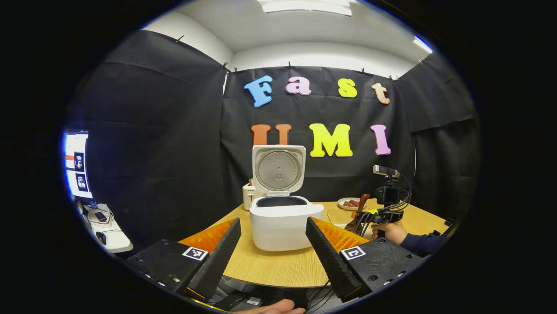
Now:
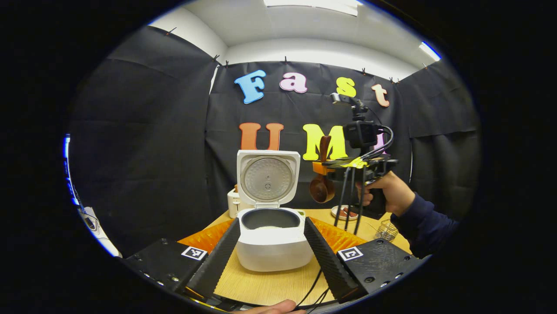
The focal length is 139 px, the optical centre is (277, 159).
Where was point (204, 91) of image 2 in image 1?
[217, 96]
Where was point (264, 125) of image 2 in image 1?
[273, 126]
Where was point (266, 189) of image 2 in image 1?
[277, 179]
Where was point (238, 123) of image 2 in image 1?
[249, 125]
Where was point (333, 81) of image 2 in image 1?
[335, 83]
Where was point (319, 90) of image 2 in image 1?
[322, 91]
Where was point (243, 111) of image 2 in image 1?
[253, 114]
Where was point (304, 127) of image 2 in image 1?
[311, 126]
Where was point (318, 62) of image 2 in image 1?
[319, 65]
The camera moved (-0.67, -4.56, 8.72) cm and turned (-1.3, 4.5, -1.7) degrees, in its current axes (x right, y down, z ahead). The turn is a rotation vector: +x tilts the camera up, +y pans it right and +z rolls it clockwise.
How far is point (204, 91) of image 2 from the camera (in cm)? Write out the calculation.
Same point in image 1: (217, 96)
Lens distortion: too large to triangulate
Estimated depth ≈ 80.5 cm
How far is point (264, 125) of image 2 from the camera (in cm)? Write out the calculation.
Same point in image 1: (273, 126)
Lens distortion: small
Corrected for the turn = (273, 126) rotated by (1.3, -4.5, 1.7) degrees = (263, 122)
Parallax in y = 122 − 125 = -3 px, too small to triangulate
Estimated depth ≈ 92.3 cm
